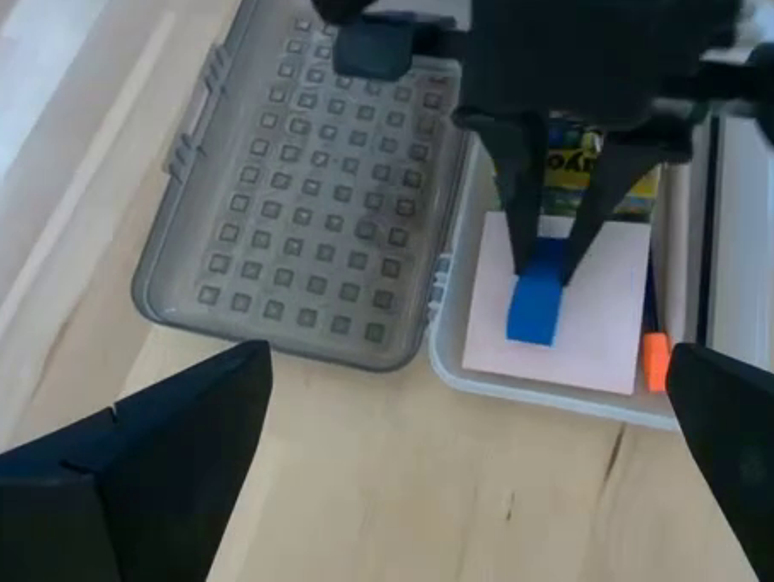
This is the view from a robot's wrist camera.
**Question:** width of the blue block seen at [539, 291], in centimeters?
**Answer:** Around 2.0 cm, I'd say.

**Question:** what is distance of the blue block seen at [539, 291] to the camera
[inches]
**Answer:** Roughly 9.1 in.

